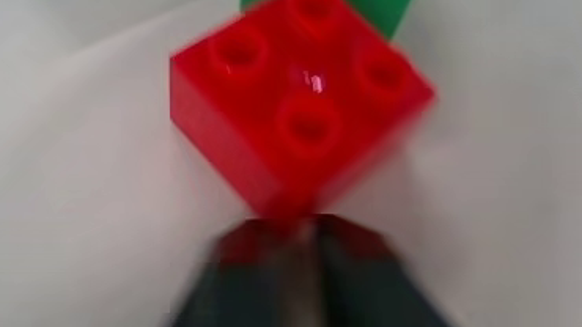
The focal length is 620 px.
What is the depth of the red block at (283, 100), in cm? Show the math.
Physical span ≈ 3.4 cm
Opposite edges: (212, 165), (368, 25)
Span in the image = sqrt((368 - 212)^2 + (165 - 25)^2) = 210 px
Depth = focal length * physical span / span in the image = 620 * 3.4 / 210 = 10.0 cm
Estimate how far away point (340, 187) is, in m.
0.10
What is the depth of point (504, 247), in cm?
11.2
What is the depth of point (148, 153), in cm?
11.5
